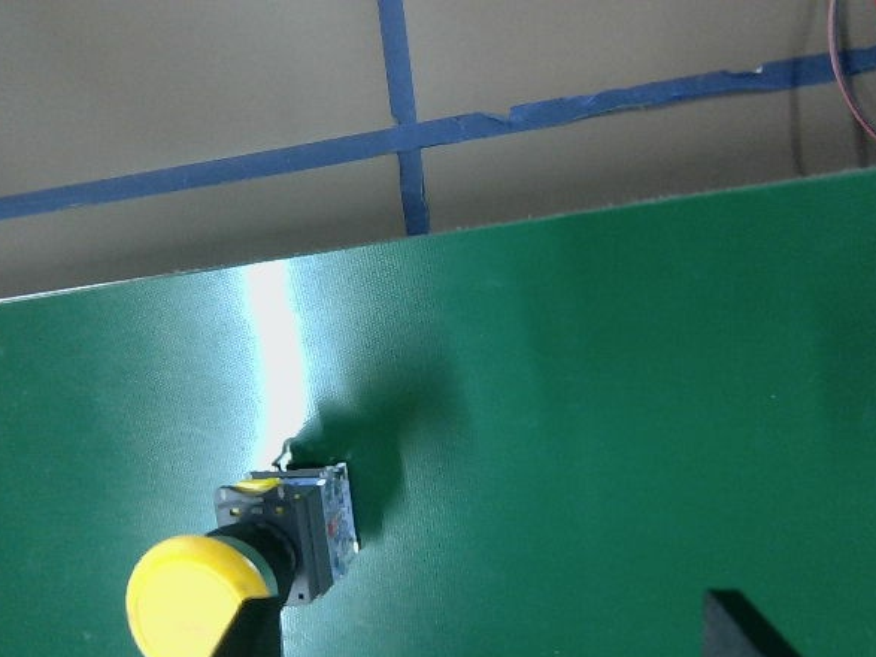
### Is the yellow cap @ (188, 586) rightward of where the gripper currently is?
Nope.

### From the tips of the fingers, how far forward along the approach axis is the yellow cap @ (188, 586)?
Approximately 0.024 m.

